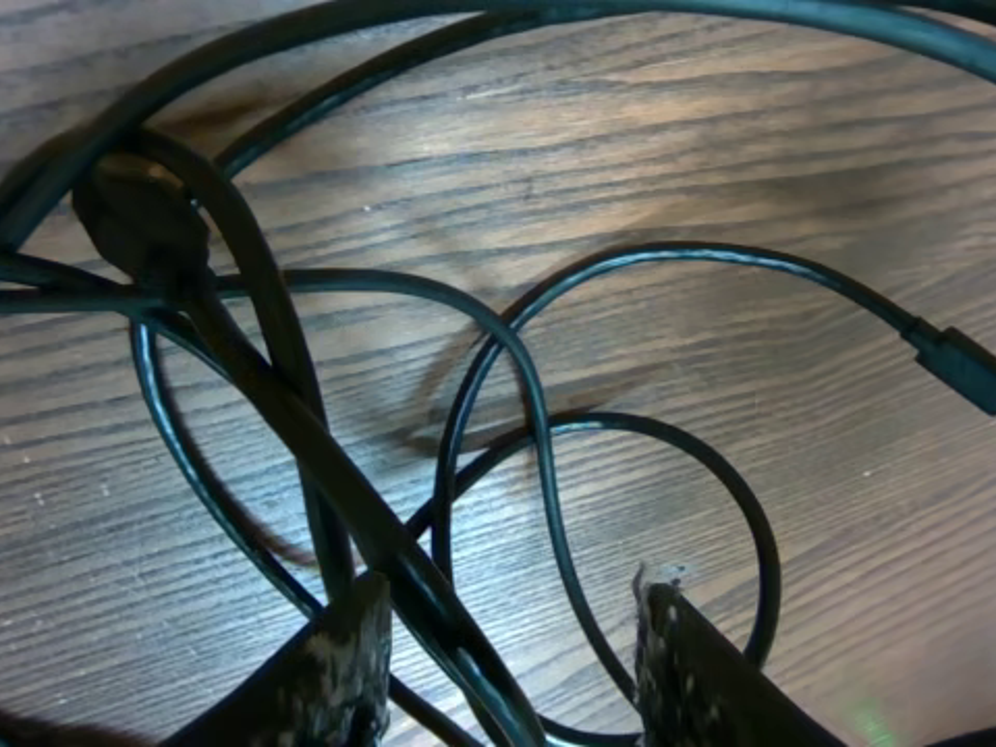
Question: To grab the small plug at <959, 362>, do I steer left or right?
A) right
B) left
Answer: A

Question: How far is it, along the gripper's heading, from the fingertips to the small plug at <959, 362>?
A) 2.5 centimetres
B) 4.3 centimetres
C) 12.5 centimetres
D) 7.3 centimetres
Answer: D

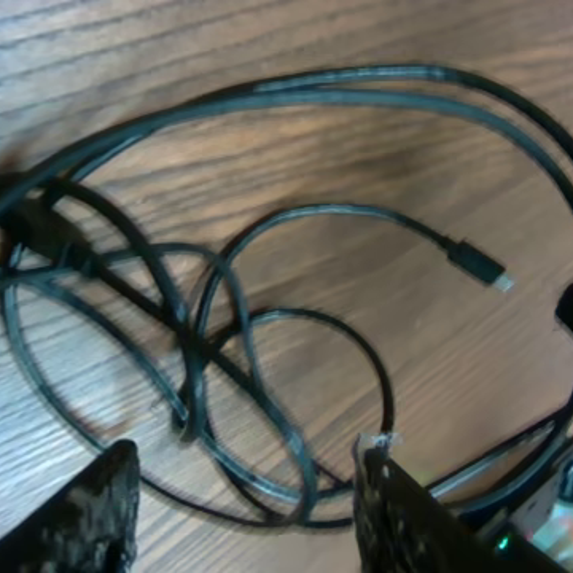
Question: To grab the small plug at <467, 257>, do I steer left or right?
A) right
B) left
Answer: A

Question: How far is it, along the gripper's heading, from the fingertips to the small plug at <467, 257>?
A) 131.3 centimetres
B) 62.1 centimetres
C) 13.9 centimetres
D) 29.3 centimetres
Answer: C

